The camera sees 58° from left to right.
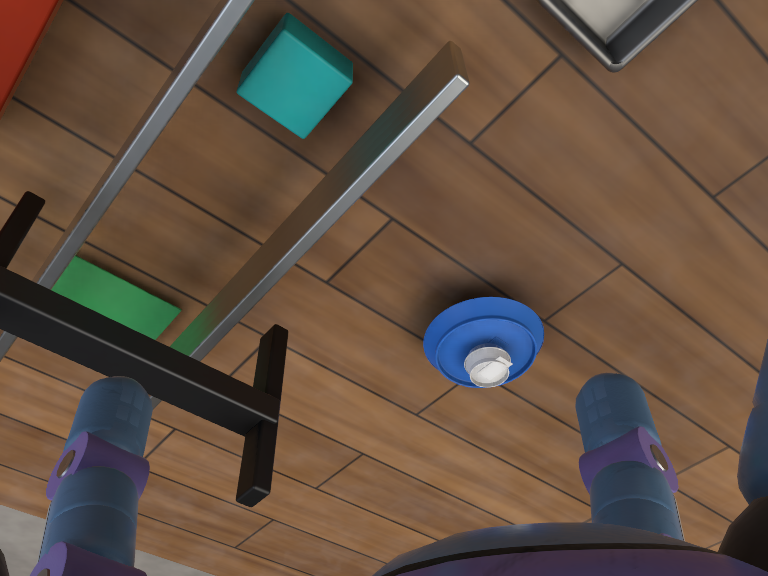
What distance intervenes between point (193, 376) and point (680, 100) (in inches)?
13.77

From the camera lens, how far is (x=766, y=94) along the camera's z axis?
449 mm

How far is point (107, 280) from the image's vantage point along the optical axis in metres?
0.53

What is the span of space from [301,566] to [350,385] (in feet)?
1.13

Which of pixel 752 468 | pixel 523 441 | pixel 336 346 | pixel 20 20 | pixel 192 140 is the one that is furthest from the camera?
pixel 523 441

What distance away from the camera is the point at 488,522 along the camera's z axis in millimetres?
796

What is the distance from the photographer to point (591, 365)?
0.62 metres

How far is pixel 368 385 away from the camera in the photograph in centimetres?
63.2

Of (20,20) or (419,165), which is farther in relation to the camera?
(419,165)

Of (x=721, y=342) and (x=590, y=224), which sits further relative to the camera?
(x=721, y=342)

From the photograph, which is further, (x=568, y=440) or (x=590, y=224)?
(x=568, y=440)

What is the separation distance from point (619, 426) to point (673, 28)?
311mm

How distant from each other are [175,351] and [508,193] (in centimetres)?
25.2

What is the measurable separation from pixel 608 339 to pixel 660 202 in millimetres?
142

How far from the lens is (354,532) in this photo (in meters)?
0.80

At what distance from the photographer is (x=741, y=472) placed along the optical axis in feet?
0.20

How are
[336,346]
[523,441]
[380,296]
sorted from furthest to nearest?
[523,441], [336,346], [380,296]

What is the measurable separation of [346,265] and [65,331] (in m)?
0.22

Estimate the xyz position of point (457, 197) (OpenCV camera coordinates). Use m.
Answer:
(0.052, -0.065, 0.497)

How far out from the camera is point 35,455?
69.2 centimetres

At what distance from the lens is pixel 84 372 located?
61.2 centimetres

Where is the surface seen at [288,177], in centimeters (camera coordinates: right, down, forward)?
(-6.6, -7.7, 48.3)

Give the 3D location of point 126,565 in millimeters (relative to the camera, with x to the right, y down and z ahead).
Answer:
(-62, 66, 167)
